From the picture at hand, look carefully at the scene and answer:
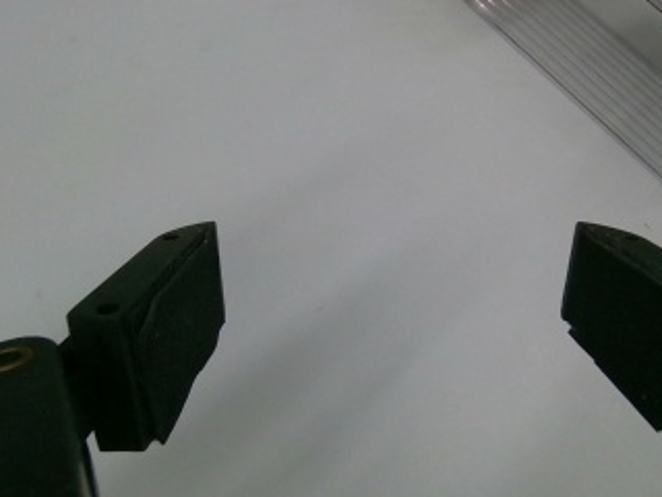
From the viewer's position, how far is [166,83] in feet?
0.780

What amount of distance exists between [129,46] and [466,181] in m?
0.194

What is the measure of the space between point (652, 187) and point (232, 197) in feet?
0.838

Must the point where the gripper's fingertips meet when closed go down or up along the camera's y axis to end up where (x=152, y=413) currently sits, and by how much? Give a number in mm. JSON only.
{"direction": "down", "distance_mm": 24}

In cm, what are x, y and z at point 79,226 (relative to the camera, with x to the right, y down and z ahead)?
(-10.6, -0.9, 19.8)

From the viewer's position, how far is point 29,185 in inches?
7.95

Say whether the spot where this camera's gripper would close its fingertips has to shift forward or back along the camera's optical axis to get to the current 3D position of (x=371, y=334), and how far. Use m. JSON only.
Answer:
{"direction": "forward", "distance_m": 0.087}

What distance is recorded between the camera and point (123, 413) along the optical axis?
0.071m

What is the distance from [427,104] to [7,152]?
0.211m

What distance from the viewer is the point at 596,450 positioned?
191mm

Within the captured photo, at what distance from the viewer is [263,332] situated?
7.50 inches

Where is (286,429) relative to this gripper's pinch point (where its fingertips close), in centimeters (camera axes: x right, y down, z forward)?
(-3.6, 6.8, 6.5)

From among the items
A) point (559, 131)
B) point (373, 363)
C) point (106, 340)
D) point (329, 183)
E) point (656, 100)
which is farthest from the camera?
point (656, 100)

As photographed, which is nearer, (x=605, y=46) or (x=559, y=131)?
(x=559, y=131)

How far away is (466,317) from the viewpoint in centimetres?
20.8

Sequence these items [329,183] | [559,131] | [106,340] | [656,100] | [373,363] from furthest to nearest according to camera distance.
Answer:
1. [656,100]
2. [559,131]
3. [329,183]
4. [373,363]
5. [106,340]

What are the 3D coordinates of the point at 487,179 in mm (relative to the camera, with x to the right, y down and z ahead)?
(88, -39, 247)

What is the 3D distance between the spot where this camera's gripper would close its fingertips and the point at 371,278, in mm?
100

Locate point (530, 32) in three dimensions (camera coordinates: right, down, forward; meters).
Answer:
(0.143, -0.155, 0.311)

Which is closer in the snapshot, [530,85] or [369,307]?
[369,307]

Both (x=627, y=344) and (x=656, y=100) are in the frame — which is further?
(x=656, y=100)

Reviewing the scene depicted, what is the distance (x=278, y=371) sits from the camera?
185 mm

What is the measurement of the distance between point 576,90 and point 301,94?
0.189 meters

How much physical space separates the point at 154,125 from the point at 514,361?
0.676 feet

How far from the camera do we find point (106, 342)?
0.068 metres

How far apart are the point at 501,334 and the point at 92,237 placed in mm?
187

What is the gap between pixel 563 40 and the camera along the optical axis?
0.313 meters
